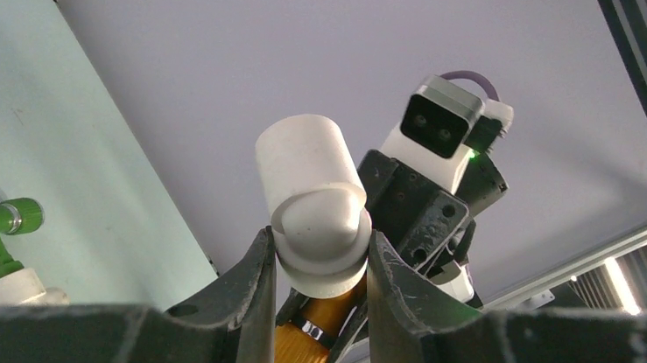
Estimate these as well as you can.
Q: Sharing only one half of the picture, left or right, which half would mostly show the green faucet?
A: left
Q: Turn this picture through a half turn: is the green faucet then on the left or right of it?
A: right
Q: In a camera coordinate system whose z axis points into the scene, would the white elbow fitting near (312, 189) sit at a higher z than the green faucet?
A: no
